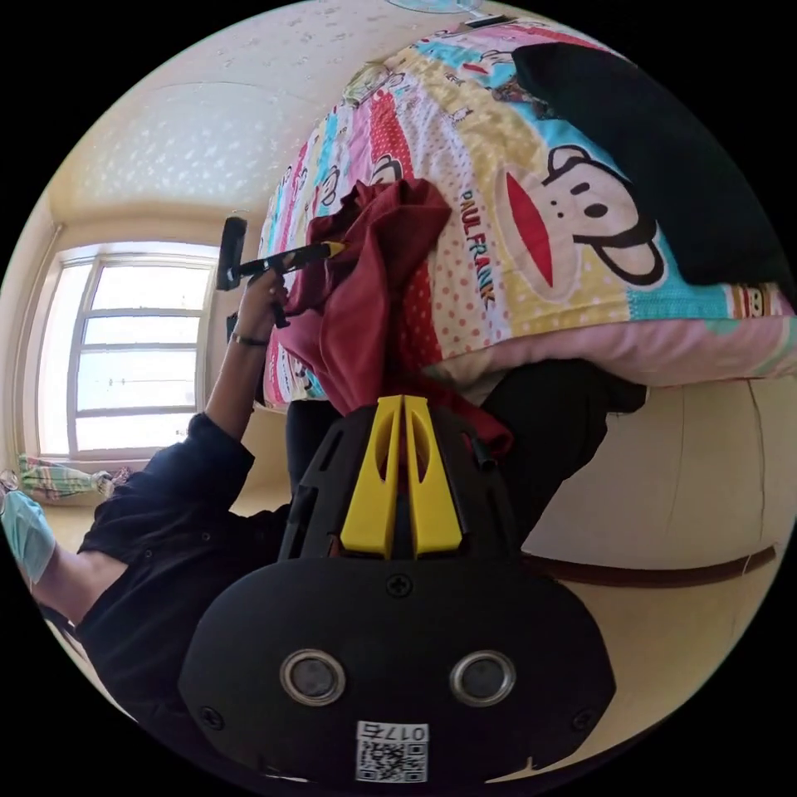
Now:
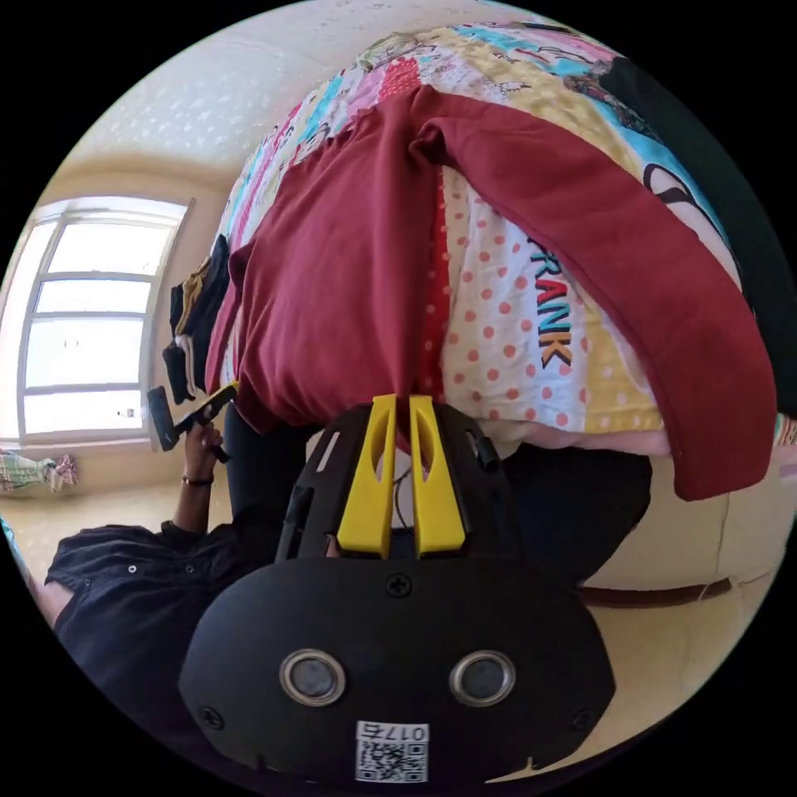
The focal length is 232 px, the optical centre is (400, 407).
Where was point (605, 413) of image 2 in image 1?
[531, 324]
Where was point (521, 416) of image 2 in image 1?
[484, 343]
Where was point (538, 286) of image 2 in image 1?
[478, 265]
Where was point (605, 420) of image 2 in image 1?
[532, 328]
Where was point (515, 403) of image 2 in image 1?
[479, 335]
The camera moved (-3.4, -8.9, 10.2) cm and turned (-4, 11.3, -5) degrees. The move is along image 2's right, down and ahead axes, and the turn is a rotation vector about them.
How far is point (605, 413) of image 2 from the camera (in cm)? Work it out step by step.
In image 1: (531, 324)
Lens distortion: too large to triangulate
Depth by eye ≈ 11.1 cm
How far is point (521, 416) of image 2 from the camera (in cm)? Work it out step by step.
In image 1: (484, 343)
Lens distortion: too large to triangulate
Depth by eye ≈ 15.1 cm
